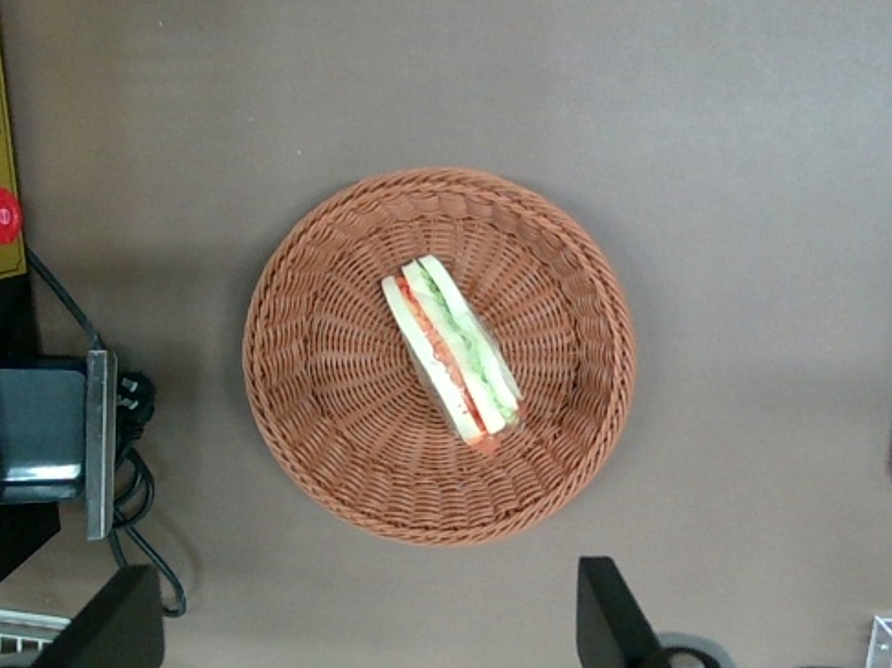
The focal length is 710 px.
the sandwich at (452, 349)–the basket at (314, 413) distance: 0.155m.
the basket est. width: 0.291m.
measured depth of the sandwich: 0.489m.
